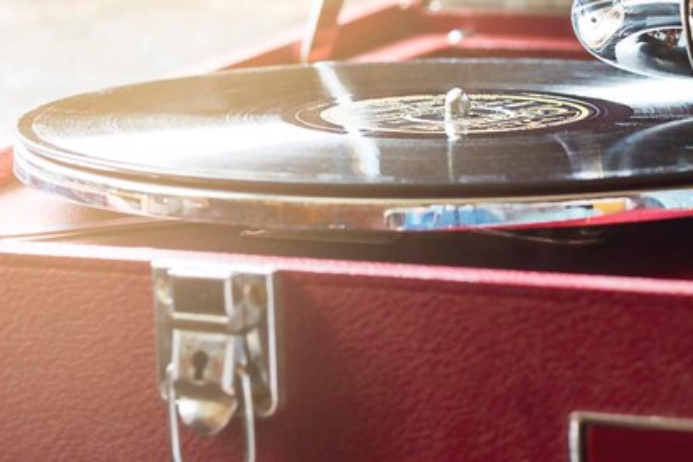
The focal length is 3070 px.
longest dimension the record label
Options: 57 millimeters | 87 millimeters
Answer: 87 millimeters
